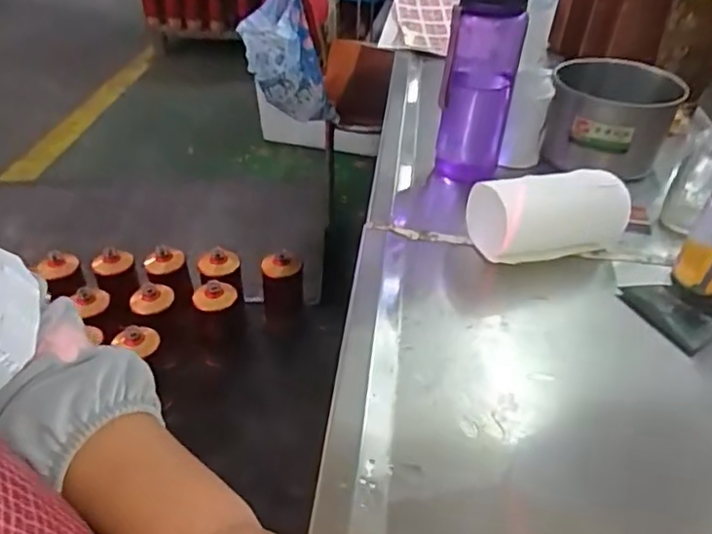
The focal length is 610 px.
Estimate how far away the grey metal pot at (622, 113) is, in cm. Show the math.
Edge pixels: (552, 76), (686, 99)
Real span: about 15.7 cm
Apparent span = sqrt((686 - 552)^2 + (99 - 76)^2) = 136 px
Depth = focal length * real span / apparent span = 610 * 15.7 / 136 = 70.4 cm
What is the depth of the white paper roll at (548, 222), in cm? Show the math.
Edge pixels: (465, 225), (631, 206)
Real span: about 15.8 cm
Apparent span = sqrt((631 - 465)^2 + (225 - 206)^2) = 167 px
Depth = focal length * real span / apparent span = 610 * 15.8 / 167 = 57.7 cm
